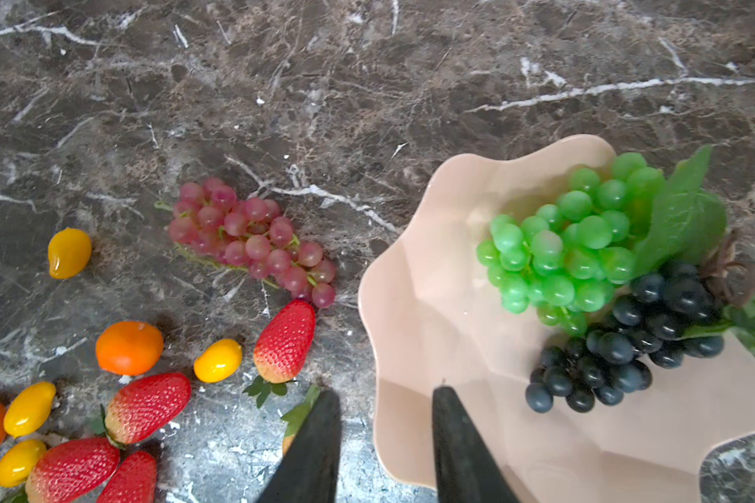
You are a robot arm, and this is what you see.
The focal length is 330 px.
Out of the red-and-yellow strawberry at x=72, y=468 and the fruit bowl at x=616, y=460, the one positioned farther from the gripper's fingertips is the red-and-yellow strawberry.
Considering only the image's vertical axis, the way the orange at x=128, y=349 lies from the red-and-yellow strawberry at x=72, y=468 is up.
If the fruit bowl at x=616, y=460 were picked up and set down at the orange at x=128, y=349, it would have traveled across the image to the left.
